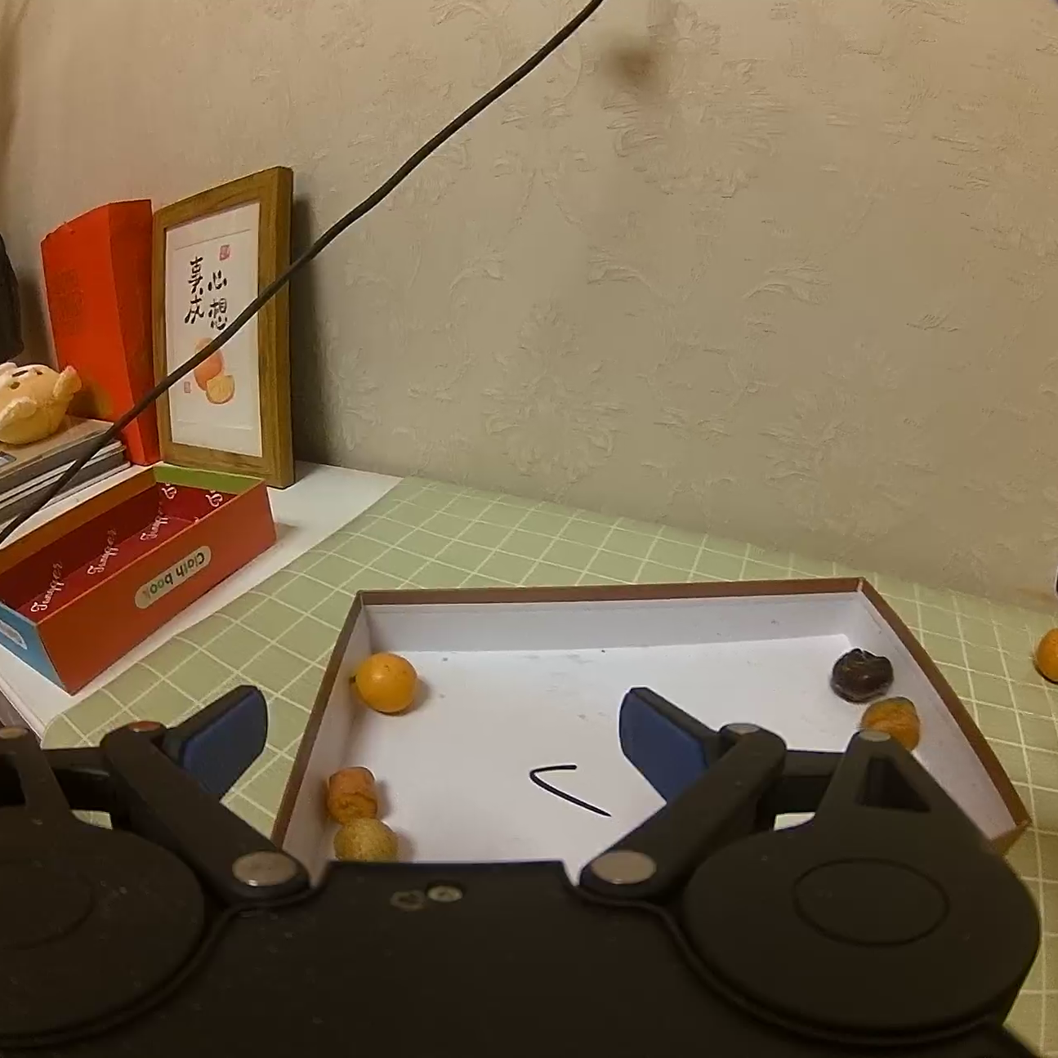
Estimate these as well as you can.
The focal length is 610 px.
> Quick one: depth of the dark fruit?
Depth: 287 mm.
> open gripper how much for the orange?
37 mm
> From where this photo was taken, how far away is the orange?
The orange sits about 319 mm away.
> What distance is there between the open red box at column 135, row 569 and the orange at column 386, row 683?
The distance is about 209 mm.
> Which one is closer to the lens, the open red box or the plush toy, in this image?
Closer: the open red box
